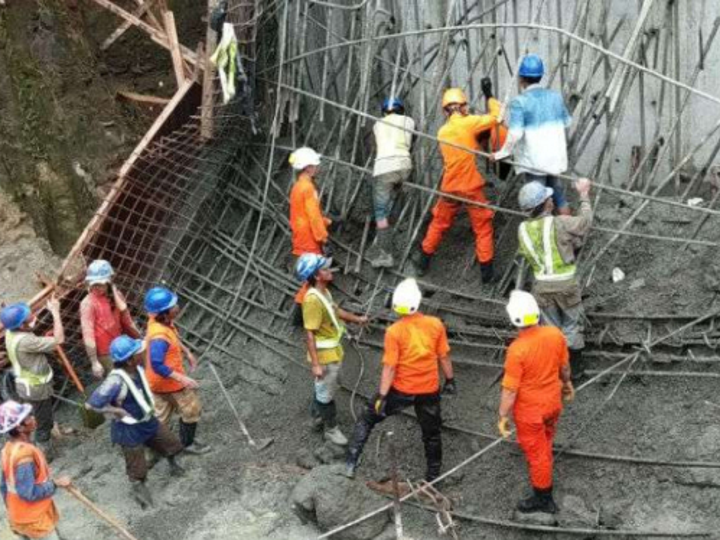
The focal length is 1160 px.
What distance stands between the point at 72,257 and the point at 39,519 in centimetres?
303

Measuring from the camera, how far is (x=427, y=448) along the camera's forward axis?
882 centimetres

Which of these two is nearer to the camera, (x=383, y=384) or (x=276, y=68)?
(x=383, y=384)

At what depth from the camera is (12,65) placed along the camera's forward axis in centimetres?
1156

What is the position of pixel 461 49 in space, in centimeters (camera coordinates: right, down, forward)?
(94, -205, 1080)

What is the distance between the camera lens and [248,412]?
10.3 meters

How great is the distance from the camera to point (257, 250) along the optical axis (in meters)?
11.4

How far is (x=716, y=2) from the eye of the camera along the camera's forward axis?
9.60 meters

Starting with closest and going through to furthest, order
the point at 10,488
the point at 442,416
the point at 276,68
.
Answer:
1. the point at 10,488
2. the point at 442,416
3. the point at 276,68

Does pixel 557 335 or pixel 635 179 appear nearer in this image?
pixel 557 335

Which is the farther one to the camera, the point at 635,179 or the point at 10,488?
the point at 635,179

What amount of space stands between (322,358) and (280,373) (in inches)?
54.5

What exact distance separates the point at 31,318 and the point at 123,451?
1.37 meters

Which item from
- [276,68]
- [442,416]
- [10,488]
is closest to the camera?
[10,488]

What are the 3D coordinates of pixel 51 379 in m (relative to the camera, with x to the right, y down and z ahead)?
(-2.58, 0.91, 9.76)

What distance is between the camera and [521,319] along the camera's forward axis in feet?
26.1

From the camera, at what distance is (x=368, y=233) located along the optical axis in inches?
436

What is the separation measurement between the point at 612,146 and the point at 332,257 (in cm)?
278

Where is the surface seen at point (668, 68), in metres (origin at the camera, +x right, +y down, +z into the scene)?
(2.60, -1.70, 9.75)

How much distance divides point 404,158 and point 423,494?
3.06 metres

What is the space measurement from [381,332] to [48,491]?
3644mm

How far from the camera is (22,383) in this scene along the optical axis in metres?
9.60

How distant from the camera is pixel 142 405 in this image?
28.9 ft
